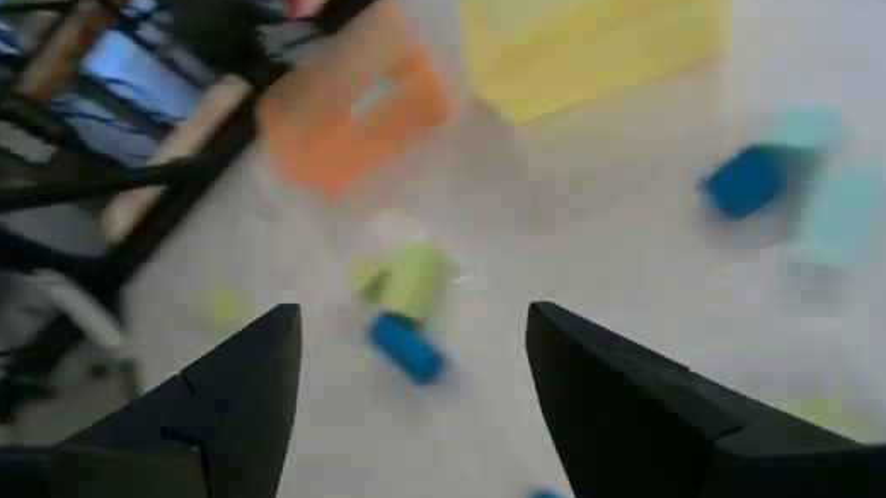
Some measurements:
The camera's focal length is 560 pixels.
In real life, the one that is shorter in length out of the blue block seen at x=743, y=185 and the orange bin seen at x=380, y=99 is the blue block.
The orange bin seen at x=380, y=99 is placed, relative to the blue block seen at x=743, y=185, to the left in this shot.
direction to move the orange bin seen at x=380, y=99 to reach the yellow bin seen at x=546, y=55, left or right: right
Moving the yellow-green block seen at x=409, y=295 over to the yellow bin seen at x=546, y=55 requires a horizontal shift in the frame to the right.
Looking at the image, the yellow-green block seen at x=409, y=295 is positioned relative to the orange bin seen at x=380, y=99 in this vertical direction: down.
